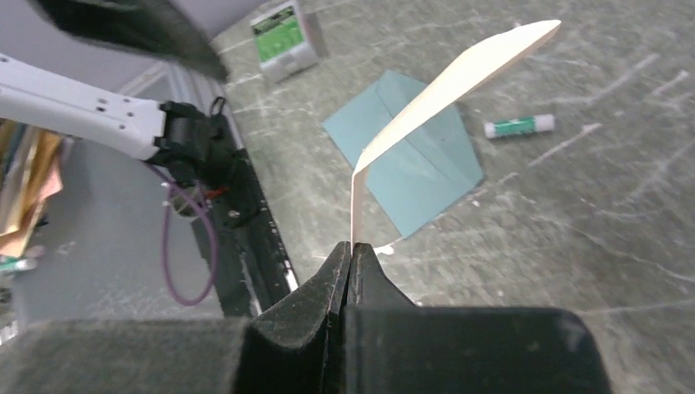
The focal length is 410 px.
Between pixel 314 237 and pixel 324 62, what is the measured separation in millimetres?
284

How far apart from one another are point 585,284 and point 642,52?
29.9 centimetres

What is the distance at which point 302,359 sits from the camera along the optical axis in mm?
46

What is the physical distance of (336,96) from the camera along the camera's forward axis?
62.4 centimetres

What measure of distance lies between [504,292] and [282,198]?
33.1 centimetres

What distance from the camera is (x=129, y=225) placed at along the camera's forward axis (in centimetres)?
69.3

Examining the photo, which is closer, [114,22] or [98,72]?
[114,22]

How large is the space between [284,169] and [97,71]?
0.431 meters

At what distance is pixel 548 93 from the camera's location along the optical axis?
1.668 feet

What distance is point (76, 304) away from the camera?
686 millimetres

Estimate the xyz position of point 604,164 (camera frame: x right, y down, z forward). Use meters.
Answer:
(0.303, -0.038, 0.460)

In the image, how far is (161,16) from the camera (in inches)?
5.94

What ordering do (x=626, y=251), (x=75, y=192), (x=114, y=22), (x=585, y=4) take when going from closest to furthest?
(x=114, y=22)
(x=626, y=251)
(x=585, y=4)
(x=75, y=192)

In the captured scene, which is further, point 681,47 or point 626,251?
point 681,47

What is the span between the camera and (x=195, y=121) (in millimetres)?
542

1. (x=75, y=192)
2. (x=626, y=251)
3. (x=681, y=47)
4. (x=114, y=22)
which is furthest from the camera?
(x=75, y=192)

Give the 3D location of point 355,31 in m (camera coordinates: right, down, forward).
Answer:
(0.013, -0.263, 0.648)

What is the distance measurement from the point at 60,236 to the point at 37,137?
0.180 metres

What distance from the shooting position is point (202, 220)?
0.643 meters

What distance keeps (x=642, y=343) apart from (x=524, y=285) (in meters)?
0.126

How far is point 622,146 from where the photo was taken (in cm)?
45.8

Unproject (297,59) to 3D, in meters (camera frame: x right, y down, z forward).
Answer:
(-0.076, -0.214, 0.639)
